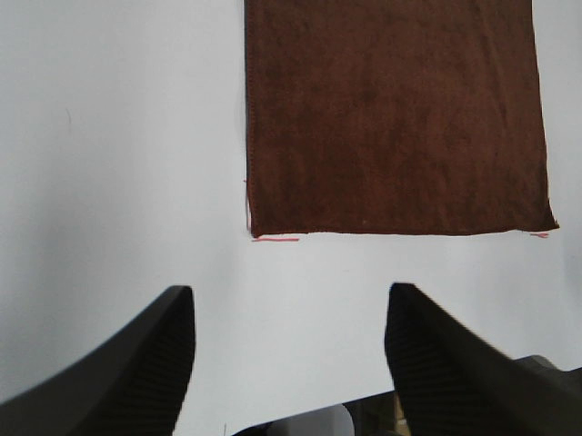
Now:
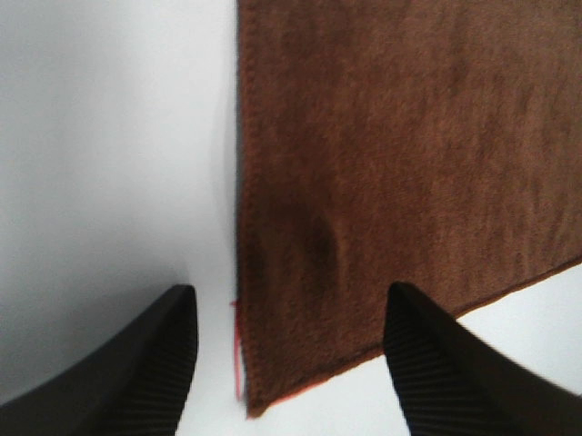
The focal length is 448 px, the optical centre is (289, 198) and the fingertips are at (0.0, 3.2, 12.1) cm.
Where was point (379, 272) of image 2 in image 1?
[326, 189]
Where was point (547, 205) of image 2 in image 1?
[458, 184]
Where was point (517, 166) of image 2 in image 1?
[425, 153]
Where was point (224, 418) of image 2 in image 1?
[240, 235]
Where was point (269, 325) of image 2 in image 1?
[262, 195]
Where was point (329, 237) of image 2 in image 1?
[294, 161]
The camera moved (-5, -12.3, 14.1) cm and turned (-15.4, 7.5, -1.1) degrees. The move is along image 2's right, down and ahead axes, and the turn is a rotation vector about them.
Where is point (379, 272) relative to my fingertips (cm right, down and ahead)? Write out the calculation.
Match in image 1: (326, 189)
Lens distortion: small
Without the rotation = (326, 189) rotated by (15.4, -7.5, 1.1) degrees = (269, 65)
Parallax in y = 65 - 272 = -207 px
Pixels from centre = 65 - 198 = -133 px
Depth = (focal length * move down - pixels from centre * move ahead) / parallax = (448 * (-12.3) - (-133) * 14.1) / (-207) = (-5510.4 - (-1875.3)) / (-207) = -3635.1 / (-207) = 17.6 cm
Right of the camera = (x - centre x) * depth / focal length = (379 - 289) * 17.6 / 448 = 3.5 cm
Down from the camera = (y - centre y) * depth / focal length = (272 - 198) * 17.6 / 448 = 2.9 cm
From the fingertips = (right, down, depth) - fingertips = (3.5, 2.9, 17.6) - (0.0, 3.2, 12.1) = (3.5, -0.3, 5.5) cm
Between the fingers? no
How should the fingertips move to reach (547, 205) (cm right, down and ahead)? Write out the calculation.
Match in image 1: (458, 184)
Lens distortion: small
Without the rotation = (458, 184) rotated by (15.4, -7.5, 1.1) degrees = (401, 65)
Parallax in x = 401 - 547 = -146 px
Pixels from centre = 401 - 289 = 112 px
Depth = (focal length * move right - pixels from centre * move ahead) / parallax = (448 * (-5) - 112 * 14.1) / (-146) = (-2240 - 1579.2) / (-146) = -3819.2 / (-146) = 26.2 cm
Right of the camera ~ 14.9 cm
Down from the camera ~ 0.4 cm
From the fingertips = (right, down, depth) - fingertips = (14.9, 0.4, 26.2) - (0.0, 3.2, 12.1) = (14.9, -2.8, 14.1) cm
Between the fingers? no
